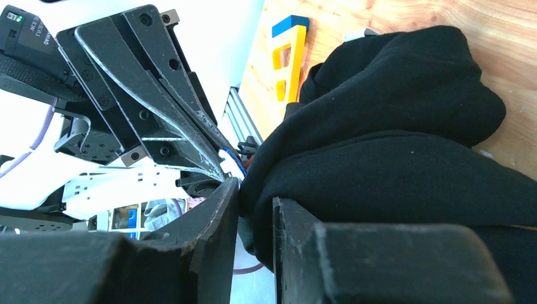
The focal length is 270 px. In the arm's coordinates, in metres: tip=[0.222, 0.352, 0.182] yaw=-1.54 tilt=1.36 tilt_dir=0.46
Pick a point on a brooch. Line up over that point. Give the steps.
Brooch: at (233, 159)
Going straight down, the gripper lands at: (439, 191)
Offset right in the picture ≈ -0.004 m
Offset up in the picture ≈ 0.012 m
Picture right, in the arm's axes = (cos(yaw), sin(yaw)) = (cos(-1.54), sin(-1.54)) = (0.031, -1.000)
Picture up, in the arm's axes = (-sin(yaw), cos(yaw)) = (1.000, 0.031)
Move = offset right × picture right + offset up × picture up = -0.004 × (0.031, -1.000) + 0.012 × (1.000, 0.031) = (0.012, 0.004) m
New position = tip + move = (0.222, 0.352) + (0.012, 0.004) = (0.234, 0.356) m
Distance to move = √(0.012² + 0.004²) = 0.013 m
Lined up already (within 0.02 m)? 0.013 < 0.02, so yes
